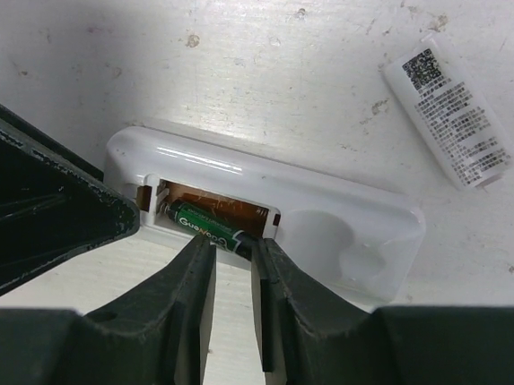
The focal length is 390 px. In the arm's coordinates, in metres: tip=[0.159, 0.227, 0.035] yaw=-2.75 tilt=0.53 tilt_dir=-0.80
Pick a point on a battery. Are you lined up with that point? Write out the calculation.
Battery: pixel (186, 215)
Where the gripper would land: (235, 236)
Gap right in the image ~ -0.021 m
Gap up in the image ~ 0.006 m
Image right, in the arm's axes = (cos(yaw), sin(yaw)) = (cos(-2.75), sin(-2.75)) = (-0.924, -0.382)
Image up, in the arm's axes = (-sin(yaw), cos(yaw)) = (0.382, -0.924)
Move = gap right * image right + gap up * image up = -0.021 * (-0.924, -0.382) + 0.006 * (0.382, -0.924) = (0.022, 0.002) m
Target = tip + move = (0.159, 0.227) + (0.022, 0.002) = (0.181, 0.229) m
Distance to move = sqrt(0.022**2 + 0.002**2) = 0.022 m
Lined up (within 0.02 m)? 0.022 >= 0.02, so no
